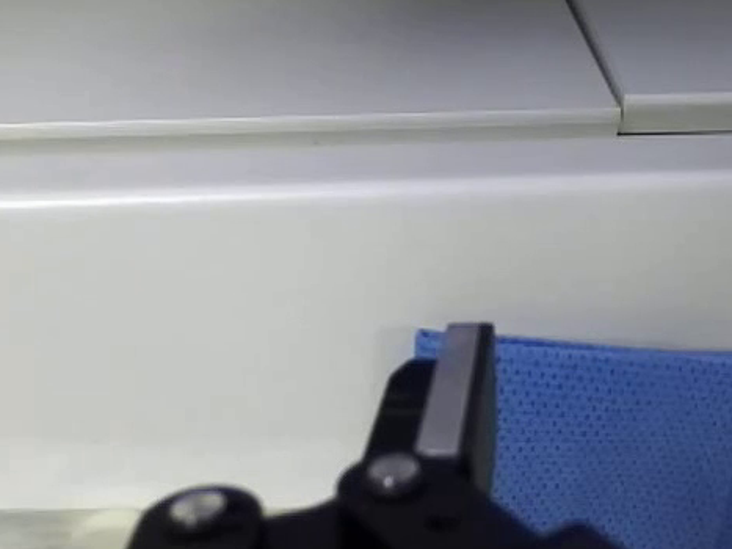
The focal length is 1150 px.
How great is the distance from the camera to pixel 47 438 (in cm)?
37.3

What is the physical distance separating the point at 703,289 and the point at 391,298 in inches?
3.72

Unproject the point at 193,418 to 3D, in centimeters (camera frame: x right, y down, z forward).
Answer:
(-5.0, 4.3, 36.8)

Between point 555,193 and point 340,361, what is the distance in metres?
0.08

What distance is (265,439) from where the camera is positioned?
0.37 meters

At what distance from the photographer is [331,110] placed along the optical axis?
382mm

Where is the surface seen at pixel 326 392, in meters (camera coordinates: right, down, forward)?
(-0.011, 0.036, 0.362)

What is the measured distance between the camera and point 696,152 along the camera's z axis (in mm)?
334

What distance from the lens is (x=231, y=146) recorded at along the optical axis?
1.229 ft

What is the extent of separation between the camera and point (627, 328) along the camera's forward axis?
1.141 ft

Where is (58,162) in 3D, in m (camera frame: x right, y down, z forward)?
(-0.086, -0.033, 0.353)

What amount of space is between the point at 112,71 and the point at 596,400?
0.691 ft

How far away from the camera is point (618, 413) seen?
1.129 ft

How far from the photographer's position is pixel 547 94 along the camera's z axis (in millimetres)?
388

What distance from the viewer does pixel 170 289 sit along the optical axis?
34.6cm

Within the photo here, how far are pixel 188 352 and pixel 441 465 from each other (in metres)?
0.24

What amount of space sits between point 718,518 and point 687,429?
42 millimetres

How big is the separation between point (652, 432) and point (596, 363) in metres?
0.03

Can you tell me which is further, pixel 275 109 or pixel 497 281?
pixel 275 109
